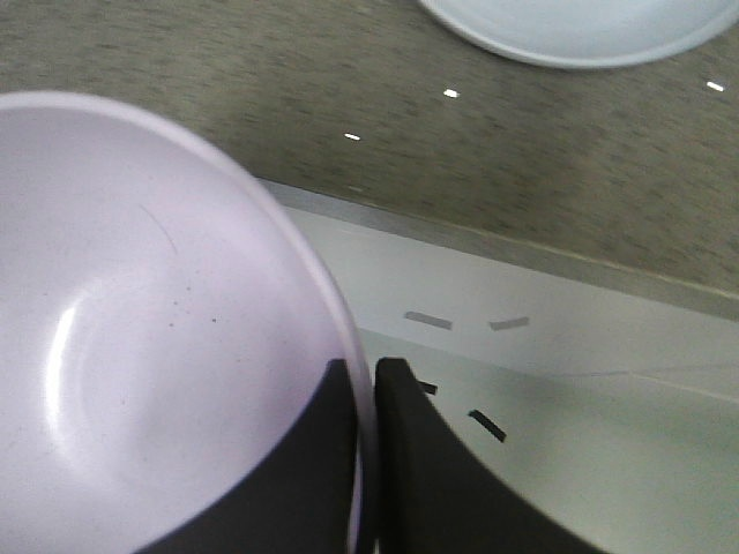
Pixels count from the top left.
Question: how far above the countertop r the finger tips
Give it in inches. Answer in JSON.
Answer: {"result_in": 6.1}

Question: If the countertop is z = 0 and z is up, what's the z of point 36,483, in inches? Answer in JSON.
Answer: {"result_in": 4.4}

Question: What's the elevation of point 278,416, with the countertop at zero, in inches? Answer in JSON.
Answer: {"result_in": 4.7}

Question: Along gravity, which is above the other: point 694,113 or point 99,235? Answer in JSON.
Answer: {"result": "point 99,235"}

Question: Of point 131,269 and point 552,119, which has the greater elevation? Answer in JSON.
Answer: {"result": "point 131,269"}

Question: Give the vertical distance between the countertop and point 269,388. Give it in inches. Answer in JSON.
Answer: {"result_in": 4.7}

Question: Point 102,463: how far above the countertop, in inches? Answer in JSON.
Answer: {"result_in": 4.3}

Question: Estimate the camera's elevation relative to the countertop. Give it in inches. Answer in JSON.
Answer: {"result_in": 10.9}

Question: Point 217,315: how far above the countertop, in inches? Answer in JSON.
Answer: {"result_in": 4.9}

